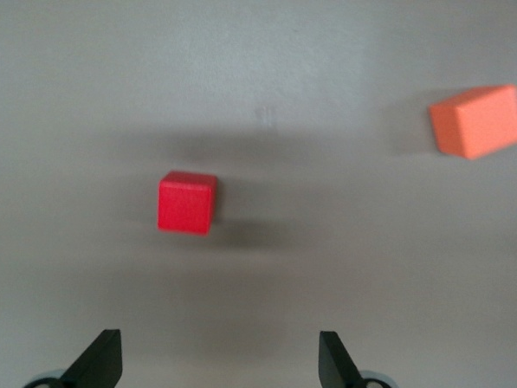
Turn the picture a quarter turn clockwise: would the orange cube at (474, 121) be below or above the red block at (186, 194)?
below
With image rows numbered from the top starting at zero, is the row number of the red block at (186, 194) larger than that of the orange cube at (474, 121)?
yes
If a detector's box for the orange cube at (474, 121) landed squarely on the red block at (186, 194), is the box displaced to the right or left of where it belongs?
left
